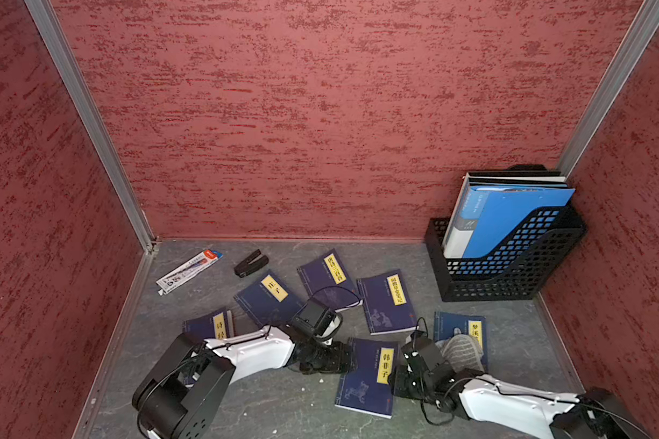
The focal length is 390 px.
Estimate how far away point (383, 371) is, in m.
0.934
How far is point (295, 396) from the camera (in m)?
0.915
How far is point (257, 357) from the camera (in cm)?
59.8
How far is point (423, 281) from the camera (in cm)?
113.8
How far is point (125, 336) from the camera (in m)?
1.038
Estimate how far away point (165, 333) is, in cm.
101.4
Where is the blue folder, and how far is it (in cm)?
(482, 217), 95.8 cm
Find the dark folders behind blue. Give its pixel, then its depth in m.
(475, 181), 0.942 m
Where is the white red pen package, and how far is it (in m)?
(203, 259), 1.165 m
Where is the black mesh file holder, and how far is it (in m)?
(491, 271), 1.120 m
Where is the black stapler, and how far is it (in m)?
(258, 259), 1.160 m
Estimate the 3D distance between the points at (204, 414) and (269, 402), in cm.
42.6
